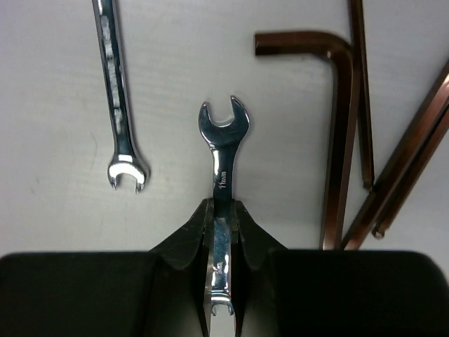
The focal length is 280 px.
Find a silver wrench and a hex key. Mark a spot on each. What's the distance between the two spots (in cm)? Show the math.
Silver wrench: pixel (127, 161), depth ≈ 14.1 cm
Hex key: pixel (433, 105), depth ≈ 12.6 cm
Difference across the image ≈ 14.9 cm
Depth difference = 14.1 − 12.6 = 1.5 cm
Distance = √(difference across the image² + depth difference²) = √(14.9² + 1.5²) = 15.0 cm
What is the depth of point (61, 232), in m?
0.160
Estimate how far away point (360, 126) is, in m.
0.133
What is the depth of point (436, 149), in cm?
13.8
